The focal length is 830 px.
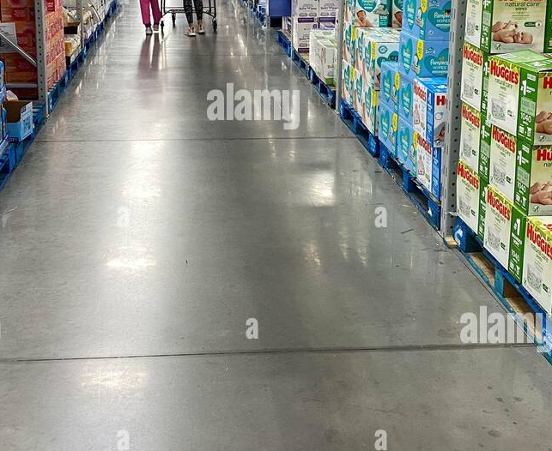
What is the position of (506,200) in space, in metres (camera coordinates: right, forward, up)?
(1.03, 3.76, 0.12)

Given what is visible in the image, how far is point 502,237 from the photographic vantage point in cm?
383

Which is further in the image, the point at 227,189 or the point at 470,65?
the point at 227,189

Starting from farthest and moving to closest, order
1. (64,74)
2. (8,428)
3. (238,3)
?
(238,3)
(64,74)
(8,428)

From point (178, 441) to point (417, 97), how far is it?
2.79m

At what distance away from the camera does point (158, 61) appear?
34.0 feet

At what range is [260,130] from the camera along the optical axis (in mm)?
7051

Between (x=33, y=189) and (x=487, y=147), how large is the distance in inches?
121

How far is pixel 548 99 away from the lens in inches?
130

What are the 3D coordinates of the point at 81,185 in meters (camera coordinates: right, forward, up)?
(-1.33, 5.59, 0.27)

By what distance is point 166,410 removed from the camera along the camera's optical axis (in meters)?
3.04

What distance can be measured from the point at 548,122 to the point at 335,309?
1.27 metres

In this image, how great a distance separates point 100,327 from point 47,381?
474 millimetres

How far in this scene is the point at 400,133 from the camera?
540cm

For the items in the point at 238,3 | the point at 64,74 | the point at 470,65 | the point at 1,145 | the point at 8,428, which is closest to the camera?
the point at 8,428

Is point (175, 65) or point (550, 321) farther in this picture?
point (175, 65)

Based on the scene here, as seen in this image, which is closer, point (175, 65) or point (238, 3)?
point (175, 65)

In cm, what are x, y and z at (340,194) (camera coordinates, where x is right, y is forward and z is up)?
(42, 546, 21)

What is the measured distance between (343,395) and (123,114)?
5028 mm

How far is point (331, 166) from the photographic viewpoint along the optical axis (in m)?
6.05

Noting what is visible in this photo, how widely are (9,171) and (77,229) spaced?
4.23 ft

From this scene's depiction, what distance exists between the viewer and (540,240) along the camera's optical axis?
133 inches

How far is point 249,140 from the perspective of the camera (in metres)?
6.76
